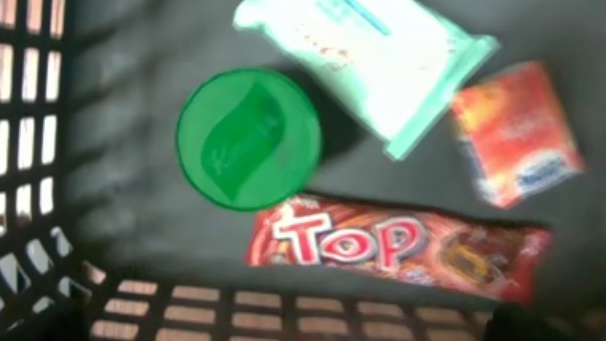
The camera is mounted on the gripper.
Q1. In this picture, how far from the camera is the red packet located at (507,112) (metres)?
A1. ~0.296 metres.

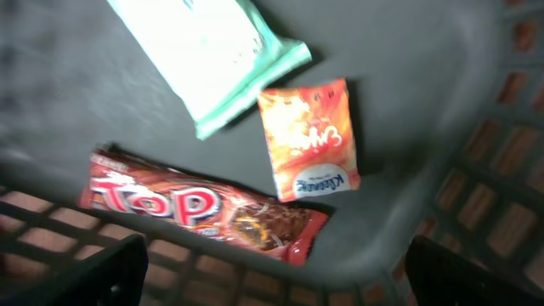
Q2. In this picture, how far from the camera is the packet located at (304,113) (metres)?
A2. ~0.167 metres.

